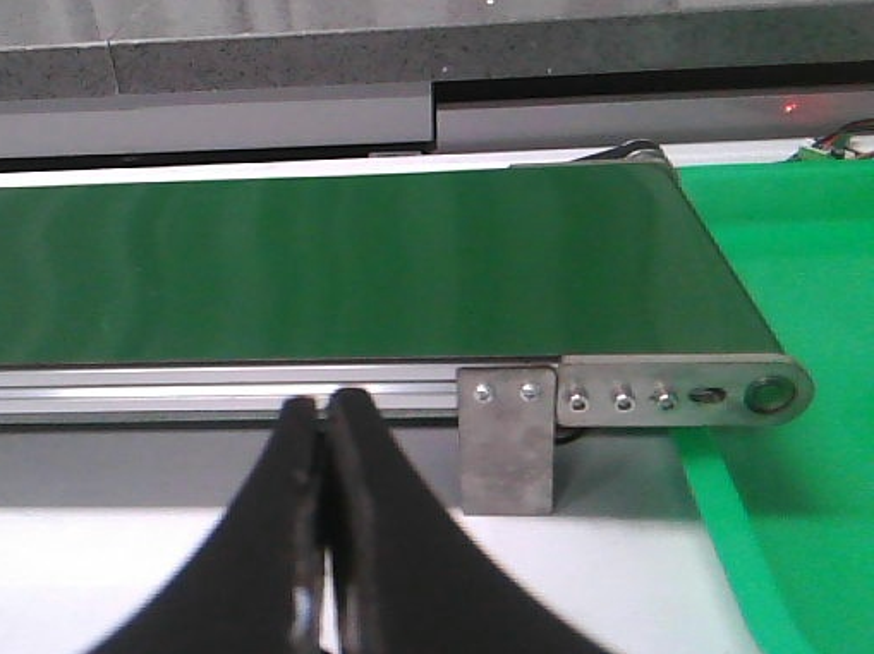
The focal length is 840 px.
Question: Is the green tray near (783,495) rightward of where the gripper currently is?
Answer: Yes.

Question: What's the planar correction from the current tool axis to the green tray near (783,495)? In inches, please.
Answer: To center the green tray near (783,495) on the tool axis, the gripper moves 6.7 in right and 5.3 in down.

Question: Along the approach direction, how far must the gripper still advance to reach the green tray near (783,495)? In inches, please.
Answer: For the fingertips to be even with the green tray near (783,495), the arm must advance 6.6 in.

